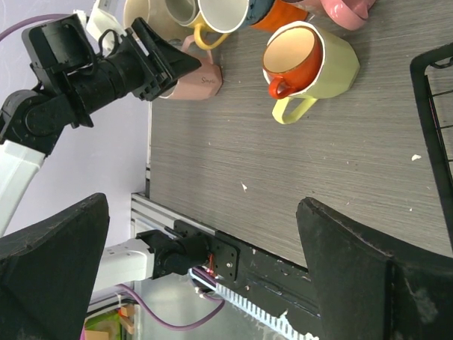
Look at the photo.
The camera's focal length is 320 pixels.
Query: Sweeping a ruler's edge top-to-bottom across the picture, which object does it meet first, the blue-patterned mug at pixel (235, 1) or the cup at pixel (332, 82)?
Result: the blue-patterned mug
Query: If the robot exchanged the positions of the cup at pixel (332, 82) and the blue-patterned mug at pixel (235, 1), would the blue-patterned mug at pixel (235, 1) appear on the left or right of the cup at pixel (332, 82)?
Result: right
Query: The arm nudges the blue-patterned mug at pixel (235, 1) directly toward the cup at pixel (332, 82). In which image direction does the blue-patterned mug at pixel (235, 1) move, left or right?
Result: right
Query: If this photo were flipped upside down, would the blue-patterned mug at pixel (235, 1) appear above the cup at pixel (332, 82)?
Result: no
